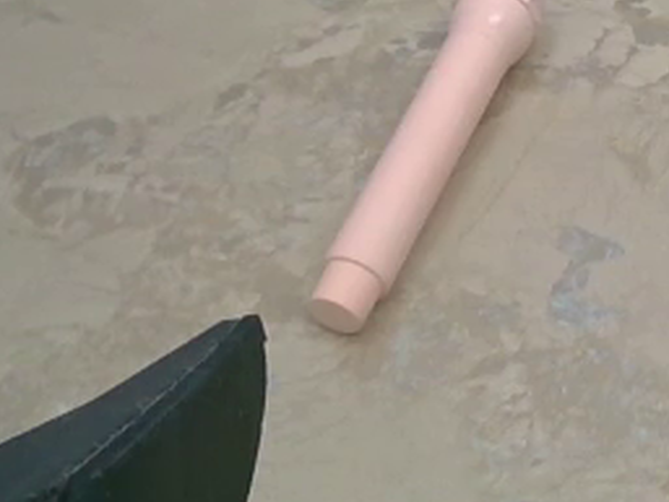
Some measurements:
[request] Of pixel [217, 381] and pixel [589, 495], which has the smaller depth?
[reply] pixel [217, 381]
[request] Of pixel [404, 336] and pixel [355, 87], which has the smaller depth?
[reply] pixel [404, 336]
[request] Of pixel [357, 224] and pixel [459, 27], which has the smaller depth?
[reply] pixel [357, 224]
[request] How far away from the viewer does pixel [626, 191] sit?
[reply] around 48.0 cm
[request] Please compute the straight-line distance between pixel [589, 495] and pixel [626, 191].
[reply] around 16.2 cm
